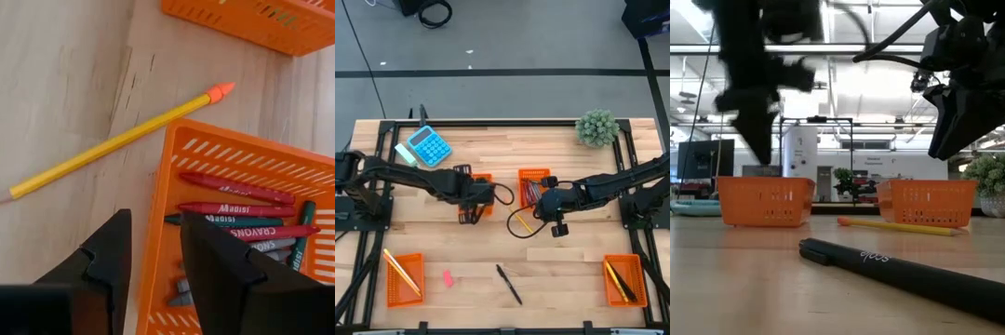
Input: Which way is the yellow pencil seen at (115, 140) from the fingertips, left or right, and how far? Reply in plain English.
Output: Maybe 21 millimeters to the left.
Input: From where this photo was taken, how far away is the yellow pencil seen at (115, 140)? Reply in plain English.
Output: That's 194 millimeters.
